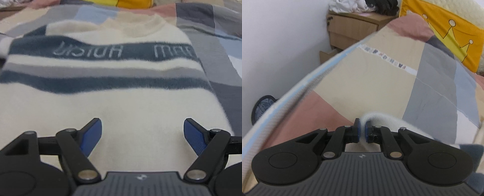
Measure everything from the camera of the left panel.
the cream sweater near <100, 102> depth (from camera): 0.235 meters
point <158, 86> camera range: 0.247 meters
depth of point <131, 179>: 0.058 meters
